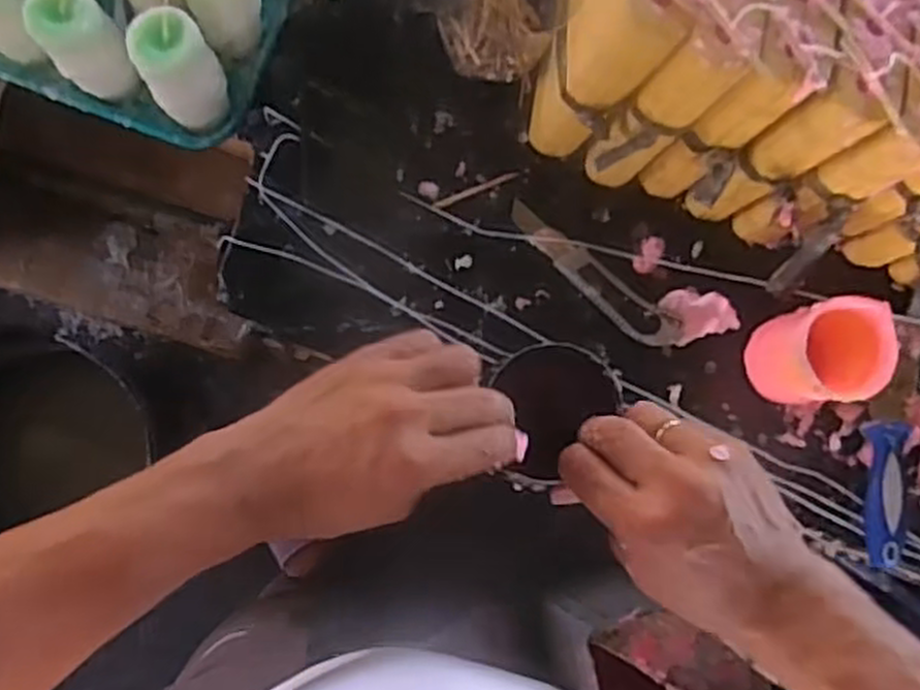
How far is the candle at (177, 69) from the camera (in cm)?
64.2
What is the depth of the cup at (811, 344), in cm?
65.4
